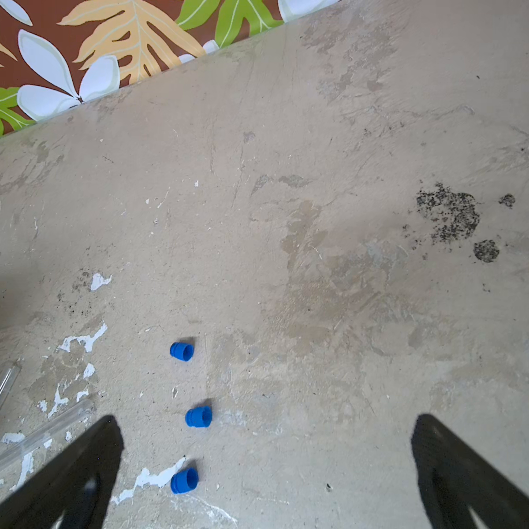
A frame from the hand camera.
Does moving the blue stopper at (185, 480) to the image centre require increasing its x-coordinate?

Yes.

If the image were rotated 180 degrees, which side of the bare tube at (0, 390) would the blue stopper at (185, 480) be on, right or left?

Left.

